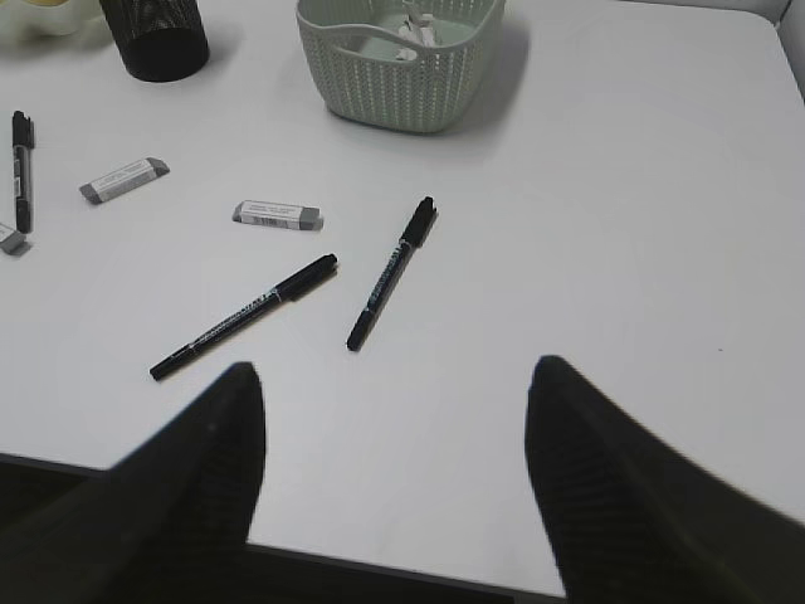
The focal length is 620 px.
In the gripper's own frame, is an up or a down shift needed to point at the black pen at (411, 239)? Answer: down
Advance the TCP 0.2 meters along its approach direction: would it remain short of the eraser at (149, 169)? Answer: yes
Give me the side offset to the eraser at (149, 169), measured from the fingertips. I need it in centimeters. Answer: left: 18.5 centimeters
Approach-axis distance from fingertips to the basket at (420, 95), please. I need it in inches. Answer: 15.3 inches
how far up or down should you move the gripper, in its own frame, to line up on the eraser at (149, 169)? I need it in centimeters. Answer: down: 4.8 centimeters
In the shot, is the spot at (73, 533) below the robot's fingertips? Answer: yes
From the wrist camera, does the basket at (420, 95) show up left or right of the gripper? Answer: right
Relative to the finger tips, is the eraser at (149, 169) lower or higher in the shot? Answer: higher
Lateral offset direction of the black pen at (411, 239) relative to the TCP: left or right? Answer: right
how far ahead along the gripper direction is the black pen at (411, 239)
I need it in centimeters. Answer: 30.8 centimeters
